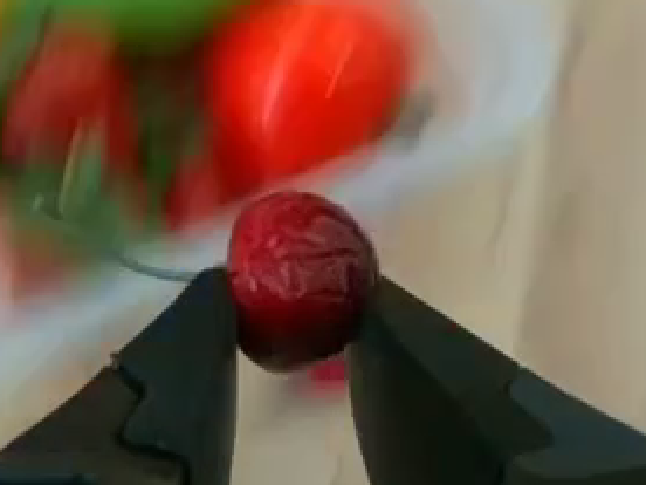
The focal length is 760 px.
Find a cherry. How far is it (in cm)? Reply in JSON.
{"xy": [303, 265], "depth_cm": 9.3}
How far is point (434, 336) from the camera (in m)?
0.083
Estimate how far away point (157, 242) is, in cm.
19.1
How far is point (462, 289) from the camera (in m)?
0.225
